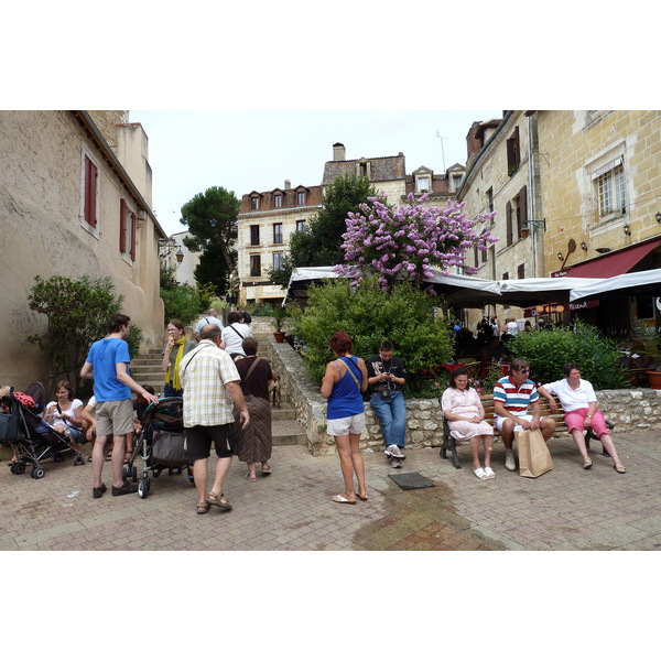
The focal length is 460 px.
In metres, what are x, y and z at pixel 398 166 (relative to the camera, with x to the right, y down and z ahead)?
(5.26, -12.69, 35.84)

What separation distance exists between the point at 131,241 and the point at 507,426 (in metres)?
12.3

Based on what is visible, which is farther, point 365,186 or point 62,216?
point 365,186

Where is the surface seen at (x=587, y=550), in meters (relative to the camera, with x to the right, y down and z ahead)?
(1.94, 1.65, 3.48)

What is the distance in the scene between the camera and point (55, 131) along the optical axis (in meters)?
8.93

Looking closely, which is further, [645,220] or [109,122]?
[109,122]

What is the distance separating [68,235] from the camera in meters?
9.20

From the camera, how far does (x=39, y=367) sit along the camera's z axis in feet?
25.7

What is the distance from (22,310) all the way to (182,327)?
3999 millimetres

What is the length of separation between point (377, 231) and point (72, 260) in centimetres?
611

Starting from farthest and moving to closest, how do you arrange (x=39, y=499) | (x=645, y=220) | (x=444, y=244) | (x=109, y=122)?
(x=109, y=122) → (x=645, y=220) → (x=444, y=244) → (x=39, y=499)

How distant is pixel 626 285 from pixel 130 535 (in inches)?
327

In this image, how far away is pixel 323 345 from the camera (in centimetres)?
712

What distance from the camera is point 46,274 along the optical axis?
324 inches

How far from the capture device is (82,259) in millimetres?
9734

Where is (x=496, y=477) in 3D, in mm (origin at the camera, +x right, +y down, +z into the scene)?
(1855, 1645, 5168)

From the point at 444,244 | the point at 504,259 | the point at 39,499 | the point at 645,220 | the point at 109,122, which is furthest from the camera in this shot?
the point at 504,259

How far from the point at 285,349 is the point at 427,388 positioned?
3.99m

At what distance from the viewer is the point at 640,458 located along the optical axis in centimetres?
568

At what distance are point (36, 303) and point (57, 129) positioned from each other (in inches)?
153

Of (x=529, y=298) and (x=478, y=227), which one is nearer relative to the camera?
(x=529, y=298)

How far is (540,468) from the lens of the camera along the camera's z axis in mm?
5145

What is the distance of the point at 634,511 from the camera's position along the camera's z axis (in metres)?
4.15
